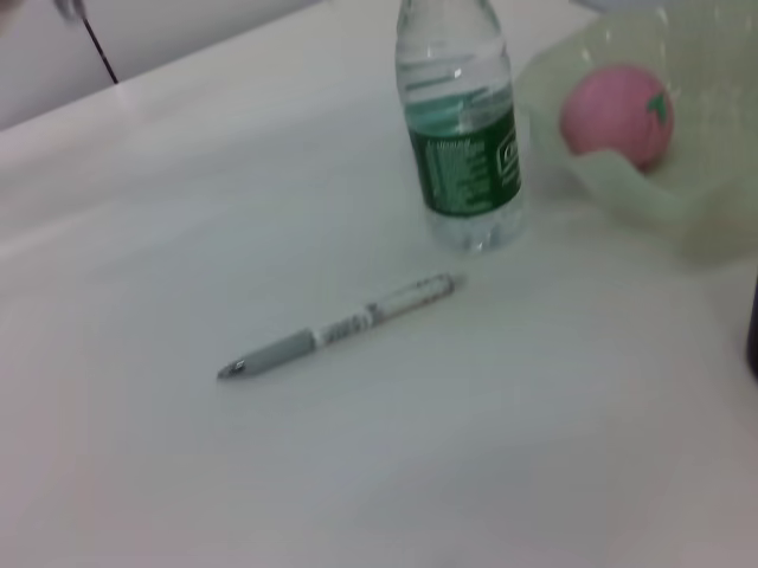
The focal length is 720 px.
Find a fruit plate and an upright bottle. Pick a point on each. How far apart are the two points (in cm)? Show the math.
Fruit plate: at (663, 201), depth: about 36.9 cm
Upright bottle: at (461, 144), depth: about 38.2 cm
Gap in the image plane: about 10.7 cm
Depth gap = 38.2 - 36.9 = 1.3 cm
Straight-line distance = sqrt(gap in the image plane^2 + depth gap^2) = sqrt(10.7^2 + 1.3^2) = 10.8 cm
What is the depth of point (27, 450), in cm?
38.9
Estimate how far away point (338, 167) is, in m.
0.546
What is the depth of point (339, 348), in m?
0.397
